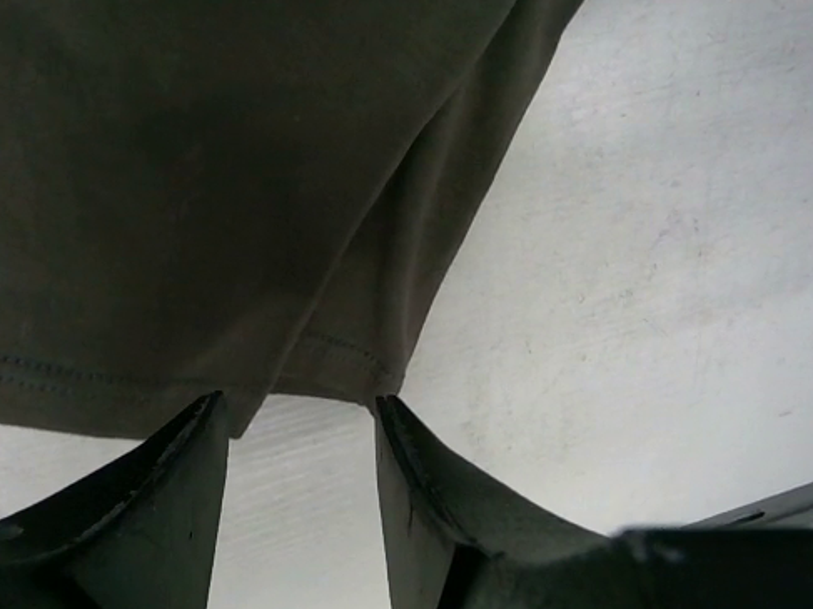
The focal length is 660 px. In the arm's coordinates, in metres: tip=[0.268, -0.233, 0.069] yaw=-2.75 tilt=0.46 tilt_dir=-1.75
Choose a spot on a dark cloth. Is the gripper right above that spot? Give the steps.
Dark cloth: at (126, 169)
Spot straight below the gripper: (268, 316)
Gap right in the image ≈ -0.033 m
Gap up in the image ≈ 0.045 m
Image right, in the arm's axes = (cos(yaw), sin(yaw)) = (cos(-2.75), sin(-2.75)) = (-0.924, -0.382)
Image up, in the arm's axes = (-sin(yaw), cos(yaw)) = (0.382, -0.924)
Move = gap right × image right + gap up × image up = -0.033 × (-0.924, -0.382) + 0.045 × (0.382, -0.924) = (0.048, -0.029) m
Target = tip + move = (0.268, -0.233) + (0.048, -0.029) = (0.316, -0.262) m
Distance to move = √(0.048² + (-0.029)²) = 0.056 m
Lined up (within 0.02 m)? 0.056 ≥ 0.02, so no
